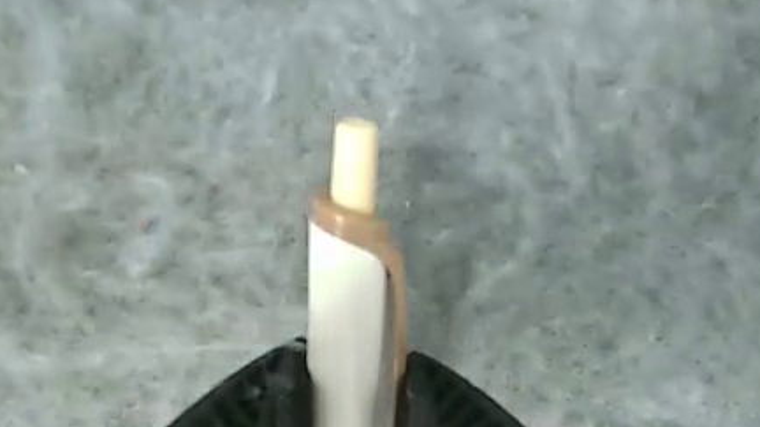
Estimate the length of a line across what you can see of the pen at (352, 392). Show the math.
Real span ≈ 1.3 cm
Edges: (314, 392), (395, 393)
Span in the image = √((395 - 314)² + (393 - 392)²) = 81 px
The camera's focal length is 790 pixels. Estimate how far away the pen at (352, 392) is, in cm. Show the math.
Depth = focal length × real span / span in the image = 790 × 1.3 / 81 = 12.7 cm
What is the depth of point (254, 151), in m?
0.12
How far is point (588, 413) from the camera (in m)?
0.14
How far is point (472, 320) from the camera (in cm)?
13.4
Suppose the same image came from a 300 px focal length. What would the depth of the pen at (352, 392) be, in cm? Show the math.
Depth = focal length × real span / span in the image = 300 × 1.3 / 81 = 4.8 cm
